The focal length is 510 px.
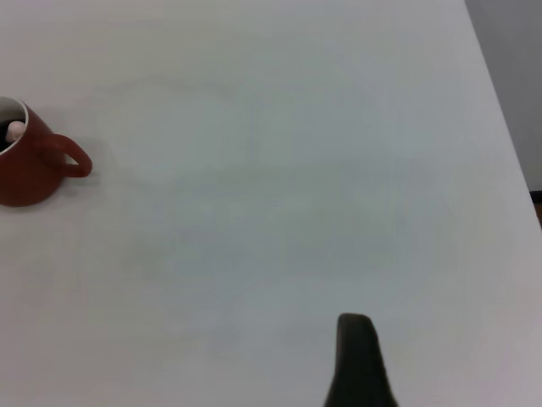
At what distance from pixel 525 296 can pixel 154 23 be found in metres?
0.533

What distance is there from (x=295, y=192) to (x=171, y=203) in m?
0.131

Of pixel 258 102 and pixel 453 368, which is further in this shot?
pixel 258 102

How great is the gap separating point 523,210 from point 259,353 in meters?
0.300

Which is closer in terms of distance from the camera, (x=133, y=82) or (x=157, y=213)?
(x=157, y=213)

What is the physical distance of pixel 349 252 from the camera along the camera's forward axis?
0.508 meters

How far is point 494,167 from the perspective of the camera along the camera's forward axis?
54.8 centimetres

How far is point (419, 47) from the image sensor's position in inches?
24.85

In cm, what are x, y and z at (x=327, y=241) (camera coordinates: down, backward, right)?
(3.3, -51.5, 6.1)

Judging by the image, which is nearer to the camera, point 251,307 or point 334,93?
point 251,307

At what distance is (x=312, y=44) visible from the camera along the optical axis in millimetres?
641

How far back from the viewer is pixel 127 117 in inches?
23.49

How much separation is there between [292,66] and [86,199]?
28.5 cm

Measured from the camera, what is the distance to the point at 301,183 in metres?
0.547

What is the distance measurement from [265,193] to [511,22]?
49.8cm

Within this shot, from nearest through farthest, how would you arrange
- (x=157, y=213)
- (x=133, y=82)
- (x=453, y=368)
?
(x=453, y=368)
(x=157, y=213)
(x=133, y=82)

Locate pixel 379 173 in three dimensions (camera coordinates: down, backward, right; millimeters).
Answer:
(-37, -550, 121)

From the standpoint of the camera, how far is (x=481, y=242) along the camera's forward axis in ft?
1.668

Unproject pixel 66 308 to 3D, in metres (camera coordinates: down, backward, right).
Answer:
(0.095, -0.492, -0.189)

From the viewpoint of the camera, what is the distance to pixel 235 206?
1.762ft

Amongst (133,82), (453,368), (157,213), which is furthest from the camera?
(133,82)

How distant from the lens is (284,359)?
1.515 feet

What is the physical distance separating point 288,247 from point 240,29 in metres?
0.307
